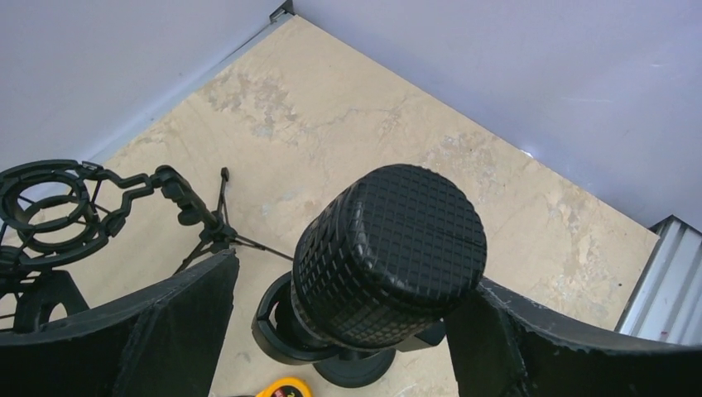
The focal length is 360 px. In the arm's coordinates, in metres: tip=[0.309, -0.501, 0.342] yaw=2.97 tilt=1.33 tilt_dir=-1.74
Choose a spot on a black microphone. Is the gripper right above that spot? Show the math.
Black microphone: at (391, 251)
Going straight down, the gripper lands at: (352, 344)
Error right in the picture ~ 0.016 m
Error up in the picture ~ -0.022 m (measured parallel to the ground, though from here the point appears above the landing spot)
Picture right, in the arm's axes = (cos(yaw), sin(yaw)) = (cos(2.97), sin(2.97)) = (-0.985, 0.171)
Picture up, in the arm's axes = (-sin(yaw), cos(yaw)) = (-0.171, -0.985)
Move = error right * picture right + error up * picture up = 0.016 * (-0.985, 0.171) + (-0.022) * (-0.171, -0.985) = (-0.012, 0.024) m
Goal = tip + move = (0.309, -0.501) + (-0.012, 0.024) = (0.297, -0.477) m
Length of the move = sqrt((-0.012)**2 + 0.024**2) = 0.027 m
Lined up (within 0.02 m)? 0.027 >= 0.02, so no
